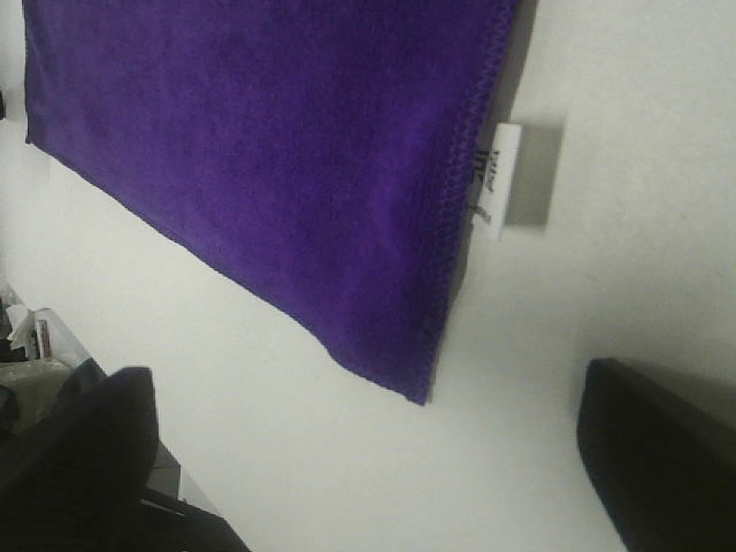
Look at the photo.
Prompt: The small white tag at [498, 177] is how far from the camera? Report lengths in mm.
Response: Looks like 132 millimetres.

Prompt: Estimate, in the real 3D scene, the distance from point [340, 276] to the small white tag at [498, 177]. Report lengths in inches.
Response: I'd say 2.6 inches.

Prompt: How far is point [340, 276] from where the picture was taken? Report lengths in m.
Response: 0.178 metres, roughly.

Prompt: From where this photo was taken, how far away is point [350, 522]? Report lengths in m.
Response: Point [350, 522] sits about 0.199 metres away.

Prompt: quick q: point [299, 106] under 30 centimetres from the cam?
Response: yes

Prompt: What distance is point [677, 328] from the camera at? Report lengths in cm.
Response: Roughly 11.0 centimetres.

